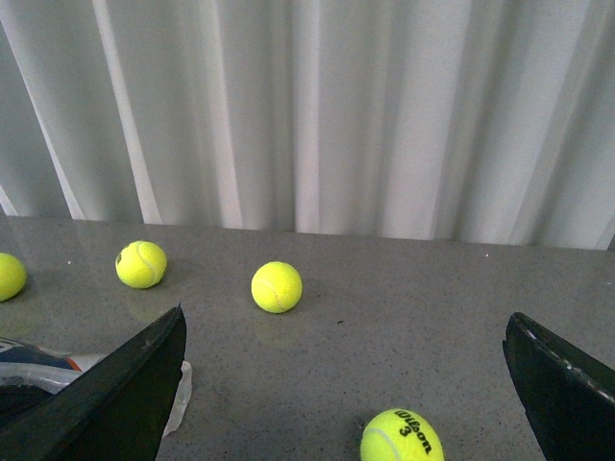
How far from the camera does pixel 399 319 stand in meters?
0.513

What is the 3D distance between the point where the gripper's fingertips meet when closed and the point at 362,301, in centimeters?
45.5

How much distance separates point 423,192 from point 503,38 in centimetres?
25.1

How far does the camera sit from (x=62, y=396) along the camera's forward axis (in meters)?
0.068

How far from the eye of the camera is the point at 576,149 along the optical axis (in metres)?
0.624

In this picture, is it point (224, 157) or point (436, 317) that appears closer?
point (436, 317)

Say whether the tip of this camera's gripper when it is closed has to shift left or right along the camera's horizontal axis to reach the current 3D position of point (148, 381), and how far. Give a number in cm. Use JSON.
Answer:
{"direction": "left", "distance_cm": 4.2}

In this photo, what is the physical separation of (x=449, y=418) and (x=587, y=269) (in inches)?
16.21

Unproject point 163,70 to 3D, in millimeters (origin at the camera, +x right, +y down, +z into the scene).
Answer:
(-231, -264, 609)

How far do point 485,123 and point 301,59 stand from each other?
314 millimetres

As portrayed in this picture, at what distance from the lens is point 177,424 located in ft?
1.230

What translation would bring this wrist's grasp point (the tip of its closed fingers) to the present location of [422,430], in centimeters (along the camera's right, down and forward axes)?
(8.5, 13.7, 20.9)

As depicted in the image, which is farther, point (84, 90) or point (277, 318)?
point (84, 90)

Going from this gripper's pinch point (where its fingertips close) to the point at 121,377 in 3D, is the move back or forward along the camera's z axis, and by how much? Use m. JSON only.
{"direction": "back", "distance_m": 0.028}

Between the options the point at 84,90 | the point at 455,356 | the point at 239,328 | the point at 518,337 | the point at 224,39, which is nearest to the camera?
the point at 518,337

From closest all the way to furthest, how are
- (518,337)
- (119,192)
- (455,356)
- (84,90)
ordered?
(518,337) < (455,356) < (84,90) < (119,192)

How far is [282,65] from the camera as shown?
23.12 inches

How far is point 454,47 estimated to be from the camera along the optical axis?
1.716 ft

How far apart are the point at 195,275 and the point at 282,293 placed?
0.173 m

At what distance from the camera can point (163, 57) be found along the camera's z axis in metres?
0.599

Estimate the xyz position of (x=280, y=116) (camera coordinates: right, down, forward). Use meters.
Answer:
(-0.046, -0.196, 0.633)

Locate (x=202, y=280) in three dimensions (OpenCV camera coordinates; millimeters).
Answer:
(-161, 70, 582)

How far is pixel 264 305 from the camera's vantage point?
1.654 ft

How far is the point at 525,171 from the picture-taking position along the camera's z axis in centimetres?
61.4

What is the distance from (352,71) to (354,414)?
0.466 metres

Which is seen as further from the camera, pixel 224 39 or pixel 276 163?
pixel 276 163

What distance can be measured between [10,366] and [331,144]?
0.490 meters
